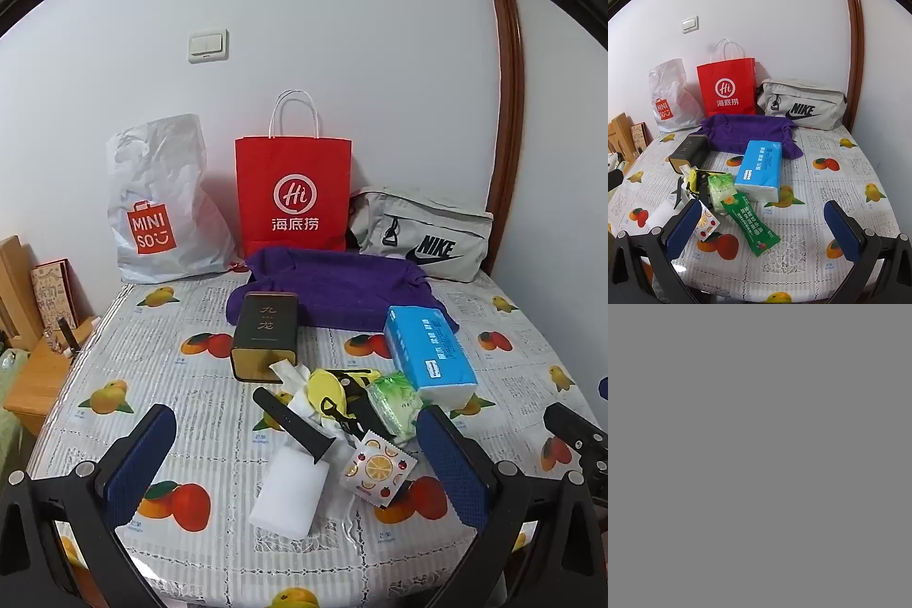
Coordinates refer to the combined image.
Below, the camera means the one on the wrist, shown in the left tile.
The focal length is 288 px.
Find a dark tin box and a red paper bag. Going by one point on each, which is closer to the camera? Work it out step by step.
Dark tin box: pixel (265, 335), depth ≈ 34.6 cm
Red paper bag: pixel (295, 194), depth ≈ 53.2 cm
Comparison: 34.6 < 53.2
Answer: dark tin box
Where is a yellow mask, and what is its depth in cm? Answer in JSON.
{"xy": [325, 390], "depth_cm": 29.6}
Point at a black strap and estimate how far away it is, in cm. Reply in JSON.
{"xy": [292, 423], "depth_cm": 29.1}
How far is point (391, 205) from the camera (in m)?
0.547
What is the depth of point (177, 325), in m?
0.451
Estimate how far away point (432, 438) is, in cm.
9.3
